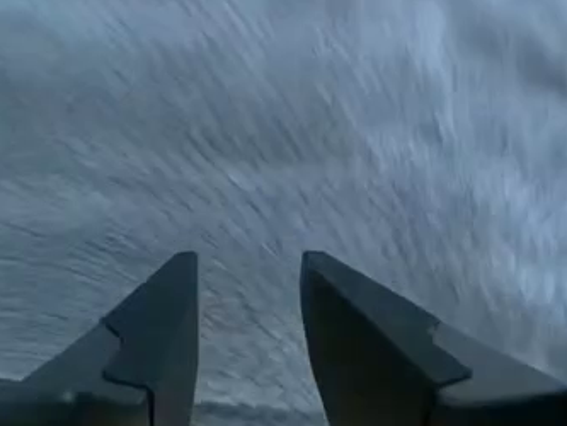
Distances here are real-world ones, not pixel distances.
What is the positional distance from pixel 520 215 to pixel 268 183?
0.406ft

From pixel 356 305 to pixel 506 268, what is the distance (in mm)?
197

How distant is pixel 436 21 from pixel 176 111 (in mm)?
142

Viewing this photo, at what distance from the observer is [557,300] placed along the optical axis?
10.52 inches

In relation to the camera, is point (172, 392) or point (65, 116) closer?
point (172, 392)

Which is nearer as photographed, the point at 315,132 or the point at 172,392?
the point at 172,392

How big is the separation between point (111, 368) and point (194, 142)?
0.160m

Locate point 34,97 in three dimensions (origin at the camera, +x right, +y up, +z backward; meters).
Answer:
(-0.092, 0.042, -0.191)

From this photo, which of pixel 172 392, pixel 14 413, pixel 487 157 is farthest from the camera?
pixel 487 157

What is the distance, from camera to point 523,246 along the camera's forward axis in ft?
0.873

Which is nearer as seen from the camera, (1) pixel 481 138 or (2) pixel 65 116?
(2) pixel 65 116

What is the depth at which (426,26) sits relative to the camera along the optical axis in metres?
0.272

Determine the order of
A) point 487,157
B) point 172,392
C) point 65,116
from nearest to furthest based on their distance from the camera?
point 172,392, point 65,116, point 487,157

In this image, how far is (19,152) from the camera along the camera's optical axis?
185 millimetres

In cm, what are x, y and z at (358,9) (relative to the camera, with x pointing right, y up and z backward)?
(3.4, 9.5, -25.8)

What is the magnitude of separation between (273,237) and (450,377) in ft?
0.512

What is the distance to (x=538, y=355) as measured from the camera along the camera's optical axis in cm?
25.6

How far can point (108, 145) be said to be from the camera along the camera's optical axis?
0.199 meters

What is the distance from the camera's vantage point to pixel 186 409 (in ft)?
0.282

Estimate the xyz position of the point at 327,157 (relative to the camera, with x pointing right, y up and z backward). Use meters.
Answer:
(0.018, 0.023, -0.235)

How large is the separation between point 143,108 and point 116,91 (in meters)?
0.012

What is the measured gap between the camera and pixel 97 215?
19.2 cm

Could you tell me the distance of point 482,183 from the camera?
265mm
